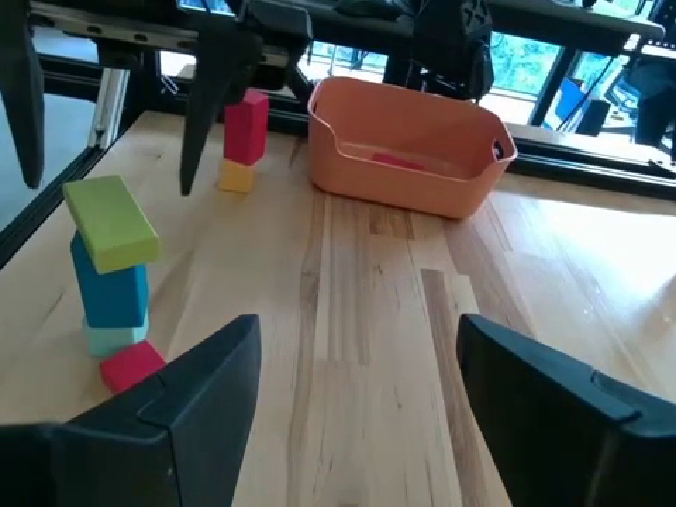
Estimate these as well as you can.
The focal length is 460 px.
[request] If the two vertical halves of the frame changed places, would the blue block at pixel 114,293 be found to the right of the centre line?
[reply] yes
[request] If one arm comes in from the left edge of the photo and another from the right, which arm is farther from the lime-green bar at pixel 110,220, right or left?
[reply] right
